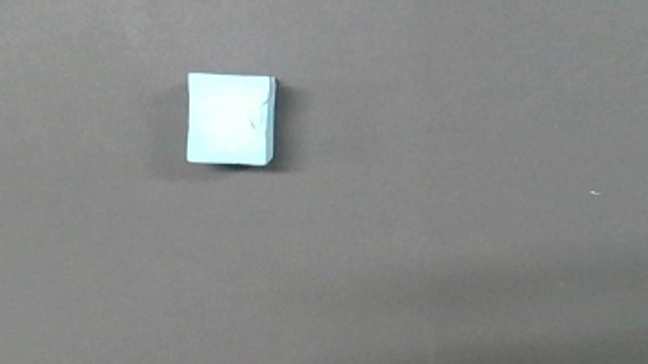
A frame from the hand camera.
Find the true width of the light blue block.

About 6.1 cm

